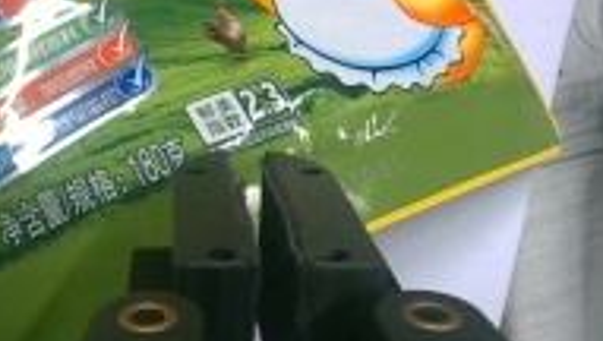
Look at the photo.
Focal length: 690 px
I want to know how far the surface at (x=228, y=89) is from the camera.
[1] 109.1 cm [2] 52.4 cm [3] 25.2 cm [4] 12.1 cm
4
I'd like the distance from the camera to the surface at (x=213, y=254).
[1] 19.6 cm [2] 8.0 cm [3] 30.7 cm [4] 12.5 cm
2
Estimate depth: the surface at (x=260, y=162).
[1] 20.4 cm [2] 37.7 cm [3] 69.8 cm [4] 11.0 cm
4
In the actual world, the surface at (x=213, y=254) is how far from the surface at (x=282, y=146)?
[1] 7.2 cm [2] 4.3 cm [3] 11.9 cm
2
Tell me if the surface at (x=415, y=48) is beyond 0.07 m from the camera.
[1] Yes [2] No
1
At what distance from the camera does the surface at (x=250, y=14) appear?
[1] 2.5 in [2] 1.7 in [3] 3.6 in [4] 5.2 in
4
